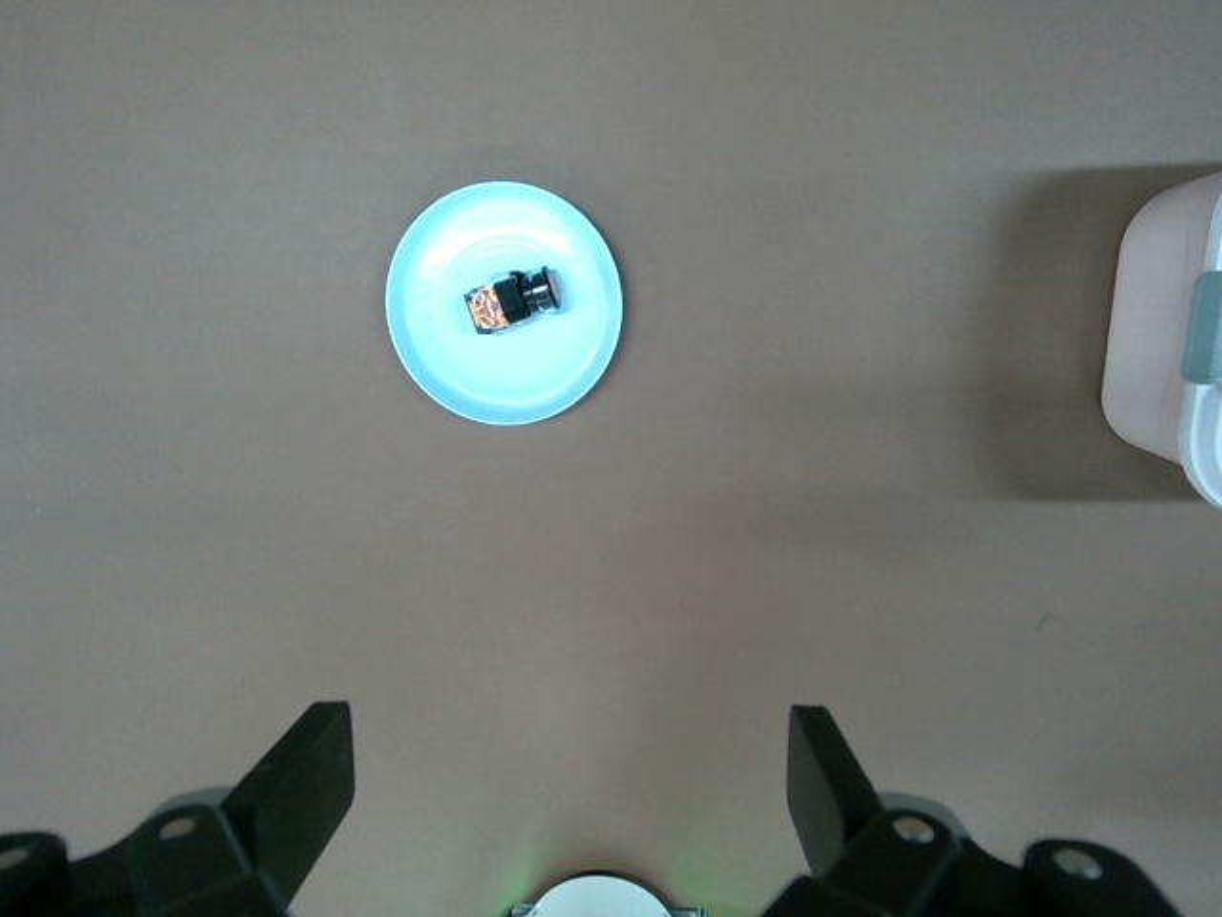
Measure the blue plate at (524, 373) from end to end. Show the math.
True size ≈ 18.6 cm
Edges: (504, 182), (504, 425)
Size in the image = 425 - 182 = 243 px
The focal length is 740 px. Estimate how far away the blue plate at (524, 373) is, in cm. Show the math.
Depth = focal length × true size / size in the image = 740 × 18.6 / 243 = 56.6 cm
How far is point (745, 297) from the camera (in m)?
0.580
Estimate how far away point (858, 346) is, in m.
0.584
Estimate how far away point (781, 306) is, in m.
0.580
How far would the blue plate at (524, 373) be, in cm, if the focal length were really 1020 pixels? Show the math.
Depth = focal length × true size / size in the image = 1020 × 18.6 / 243 = 78.1 cm
